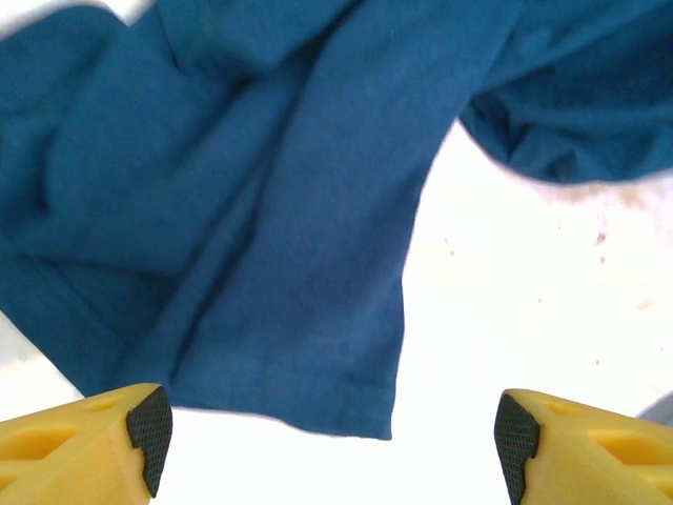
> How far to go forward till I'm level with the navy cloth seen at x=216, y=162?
111 millimeters.
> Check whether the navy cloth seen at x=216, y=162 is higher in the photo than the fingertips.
Yes.
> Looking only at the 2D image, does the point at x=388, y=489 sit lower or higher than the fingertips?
Lower.
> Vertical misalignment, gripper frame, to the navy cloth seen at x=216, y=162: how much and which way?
29 millimeters up.
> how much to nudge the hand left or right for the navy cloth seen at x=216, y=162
51 millimeters left.
